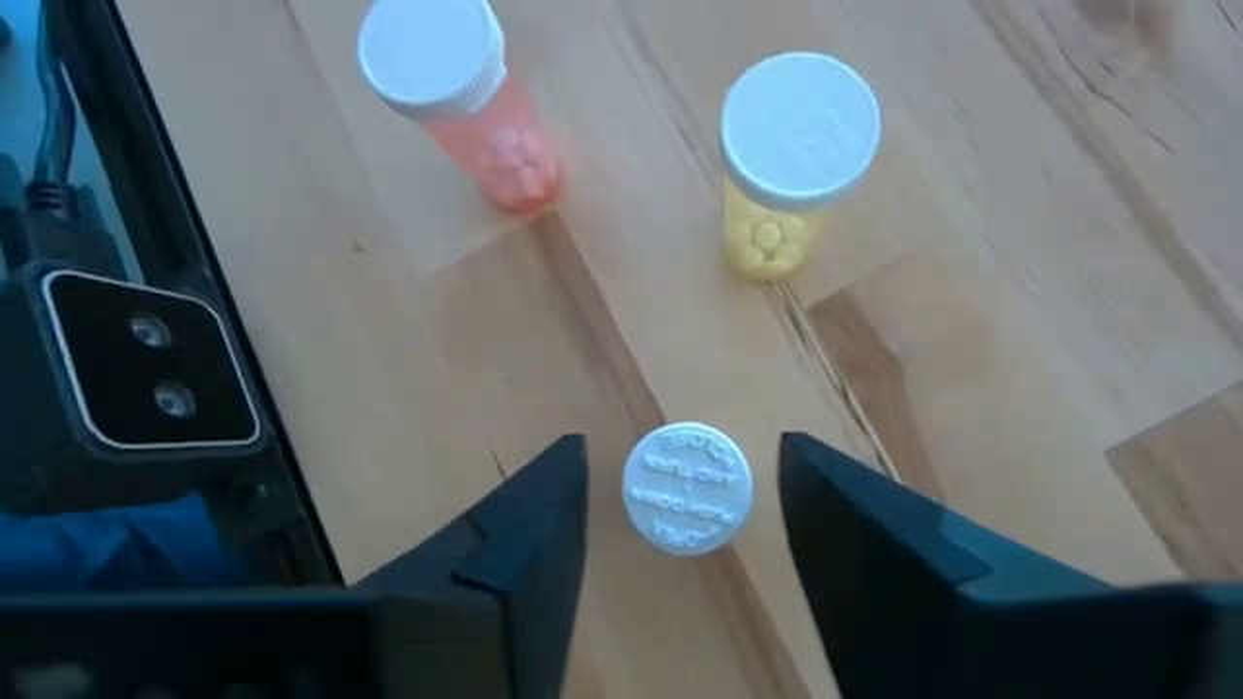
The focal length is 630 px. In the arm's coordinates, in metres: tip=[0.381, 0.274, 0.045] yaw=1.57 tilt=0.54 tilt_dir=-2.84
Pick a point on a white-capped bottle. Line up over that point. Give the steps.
White-capped bottle: pixel (684, 484)
Going straight down, the gripper lands at: (694, 457)
Error right in the picture ~ -0.001 m
Error up in the picture ~ -0.005 m
Picture right, in the arm's axes = (cos(yaw), sin(yaw)) = (cos(1.57), sin(1.57)) = (0.001, 1.000)
Picture up, in the arm's axes = (-sin(yaw), cos(yaw)) = (-1.000, 0.001)
Move = error right * picture right + error up * picture up = -0.001 * (0.001, 1.000) + (-0.005) * (-1.000, 0.001) = (0.005, -0.001) m
Goal = tip + move = (0.381, 0.274) + (0.005, -0.001) = (0.386, 0.273) m
Distance to move = sqrt(0.005**2 + (-0.001)**2) = 0.005 m
Lined up to begin with (within 0.02 m)? 0.005 < 0.02, so yes
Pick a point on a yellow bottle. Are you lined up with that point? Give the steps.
Yellow bottle: pixel (789, 160)
Going straight down, the gripper lands at: (694, 457)
Error right in the picture ~ 0.017 m
Error up in the picture ~ 0.048 m
Picture right, in the arm's axes = (cos(yaw), sin(yaw)) = (cos(1.57), sin(1.57)) = (0.001, 1.000)
Picture up, in the arm's axes = (-sin(yaw), cos(yaw)) = (-1.000, 0.001)
Move = error right * picture right + error up * picture up = 0.017 * (0.001, 1.000) + 0.048 * (-1.000, 0.001) = (-0.048, 0.017) m
Goal = tip + move = (0.381, 0.274) + (-0.048, 0.017) = (0.333, 0.291) m
Distance to move = sqrt((-0.048)**2 + 0.017**2) = 0.051 m
Lined up (within 0.02 m)? 0.051 >= 0.02, so no
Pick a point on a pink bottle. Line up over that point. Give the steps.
Pink bottle: pixel (463, 101)
Going straight down, the gripper lands at: (694, 457)
Error right in the picture ~ -0.041 m
Error up in the picture ~ 0.064 m
Picture right, in the arm's axes = (cos(yaw), sin(yaw)) = (cos(1.57), sin(1.57)) = (0.001, 1.000)
Picture up, in the arm's axes = (-sin(yaw), cos(yaw)) = (-1.000, 0.001)
Move = error right * picture right + error up * picture up = -0.041 * (0.001, 1.000) + 0.064 * (-1.000, 0.001) = (-0.064, -0.041) m
Goal = tip + move = (0.381, 0.274) + (-0.064, -0.041) = (0.317, 0.233) m
Distance to move = sqrt((-0.064)**2 + (-0.041)**2) = 0.076 m
Lined up to begin with (within 0.02 m)? 0.076 >= 0.02, so no
